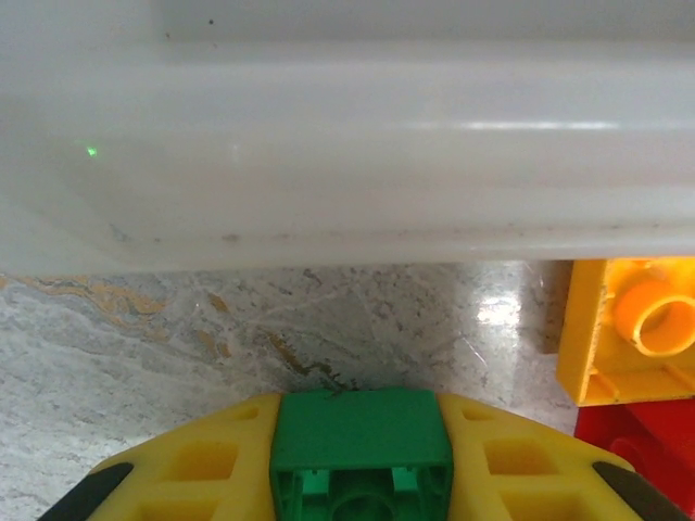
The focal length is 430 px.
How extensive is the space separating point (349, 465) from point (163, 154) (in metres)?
0.061

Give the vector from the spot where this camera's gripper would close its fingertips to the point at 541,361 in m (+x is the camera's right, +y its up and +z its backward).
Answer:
(0.041, 0.013, -0.001)

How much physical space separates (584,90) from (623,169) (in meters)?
0.017

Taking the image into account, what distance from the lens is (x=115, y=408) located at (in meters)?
0.092

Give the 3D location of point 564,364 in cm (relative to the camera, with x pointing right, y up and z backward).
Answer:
(4.3, -2.1, -8.6)

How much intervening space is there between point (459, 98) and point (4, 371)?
0.345 feet

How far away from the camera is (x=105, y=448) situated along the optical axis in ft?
0.315

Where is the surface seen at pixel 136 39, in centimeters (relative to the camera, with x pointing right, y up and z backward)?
(-3.5, 3.5, -6.7)

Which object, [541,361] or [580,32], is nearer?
[580,32]

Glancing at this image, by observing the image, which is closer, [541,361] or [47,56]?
[47,56]

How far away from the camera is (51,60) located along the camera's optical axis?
0.224 ft

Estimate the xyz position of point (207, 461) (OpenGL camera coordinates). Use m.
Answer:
(-0.023, -0.031, -0.066)

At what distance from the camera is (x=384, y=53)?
0.069 meters

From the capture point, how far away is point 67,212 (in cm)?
7.7

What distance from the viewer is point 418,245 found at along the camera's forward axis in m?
0.048

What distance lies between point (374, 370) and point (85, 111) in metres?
0.073

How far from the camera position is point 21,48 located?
67 mm

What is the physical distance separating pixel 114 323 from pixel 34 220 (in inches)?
0.94

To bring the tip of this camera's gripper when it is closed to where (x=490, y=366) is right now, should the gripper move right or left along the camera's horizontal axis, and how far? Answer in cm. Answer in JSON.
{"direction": "right", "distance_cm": 2.9}

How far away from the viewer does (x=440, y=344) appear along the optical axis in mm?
91

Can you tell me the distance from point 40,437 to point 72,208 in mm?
55

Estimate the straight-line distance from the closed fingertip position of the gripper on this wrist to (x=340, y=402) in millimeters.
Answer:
13

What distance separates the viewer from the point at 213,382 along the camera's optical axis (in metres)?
0.091
